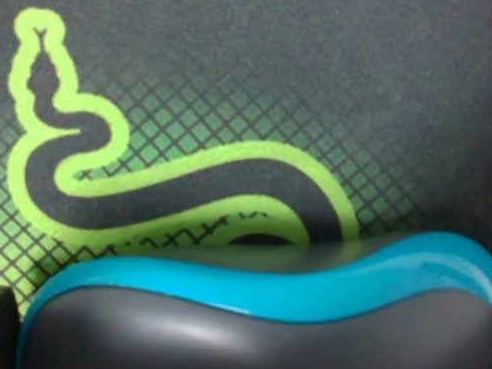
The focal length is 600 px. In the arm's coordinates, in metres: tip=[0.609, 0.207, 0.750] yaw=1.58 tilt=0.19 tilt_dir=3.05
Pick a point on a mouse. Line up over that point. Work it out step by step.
Mouse: pixel (274, 332)
Going straight down, the gripper lands at: (266, 322)
Gap right in the image: about 0.000 m
Gap up in the image: about 0.010 m
Image right, in the arm's axes = (cos(yaw), sin(yaw)) = (cos(1.58), sin(1.58)) = (-0.009, 1.000)
Image up, in the arm's axes = (-sin(yaw), cos(yaw)) = (-1.000, -0.009)
Move = gap right * image right + gap up * image up = 0.000 * (-0.009, 1.000) + 0.010 * (-1.000, -0.009) = (-0.010, 0.000) m
Goal = tip + move = (0.609, 0.207) + (-0.010, 0.000) = (0.599, 0.207) m
Distance to move = sqrt((-0.010)^2 + 0.000^2) = 0.010 m
Lined up before moving (within 0.02 m)? 0.010 < 0.02, so yes
